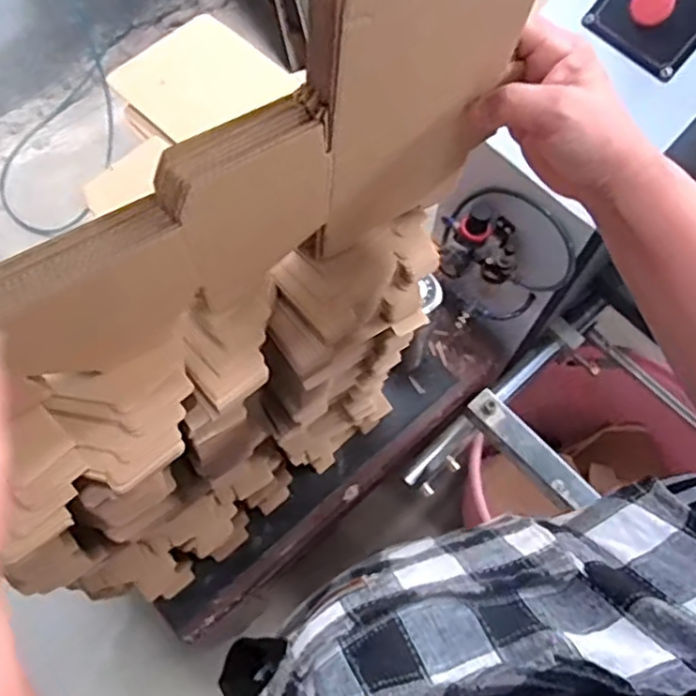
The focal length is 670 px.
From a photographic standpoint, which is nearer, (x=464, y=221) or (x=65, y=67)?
(x=464, y=221)

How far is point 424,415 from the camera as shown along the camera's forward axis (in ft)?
3.225

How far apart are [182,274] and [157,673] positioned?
4.328 feet

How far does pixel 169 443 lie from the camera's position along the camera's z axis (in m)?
0.461

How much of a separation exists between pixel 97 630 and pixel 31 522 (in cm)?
114.4

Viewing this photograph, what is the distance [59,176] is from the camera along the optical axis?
1.797 metres

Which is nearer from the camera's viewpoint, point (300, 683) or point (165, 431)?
point (300, 683)

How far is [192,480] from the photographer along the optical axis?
587 mm

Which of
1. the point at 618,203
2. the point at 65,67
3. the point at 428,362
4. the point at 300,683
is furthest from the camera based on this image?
the point at 65,67

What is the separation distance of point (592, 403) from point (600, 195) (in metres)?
0.955

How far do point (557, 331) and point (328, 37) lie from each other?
0.764 metres

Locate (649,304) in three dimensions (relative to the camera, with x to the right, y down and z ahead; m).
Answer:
(0.182, -0.026, 0.403)

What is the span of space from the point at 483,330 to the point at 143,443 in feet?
2.320

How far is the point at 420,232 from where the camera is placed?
52.5cm

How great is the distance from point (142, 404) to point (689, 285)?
357 mm

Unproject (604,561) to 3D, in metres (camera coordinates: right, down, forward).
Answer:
(0.110, 0.091, 0.285)

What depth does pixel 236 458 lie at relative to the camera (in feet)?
2.018

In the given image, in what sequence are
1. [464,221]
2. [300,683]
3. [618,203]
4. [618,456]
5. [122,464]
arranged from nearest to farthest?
[300,683]
[618,203]
[122,464]
[464,221]
[618,456]

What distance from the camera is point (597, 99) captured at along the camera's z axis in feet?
1.238

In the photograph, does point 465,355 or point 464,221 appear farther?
point 465,355

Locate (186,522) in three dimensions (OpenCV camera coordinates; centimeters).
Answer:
(-18.4, 19.9, 75.9)

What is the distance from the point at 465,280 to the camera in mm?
972

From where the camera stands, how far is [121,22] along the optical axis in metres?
1.783
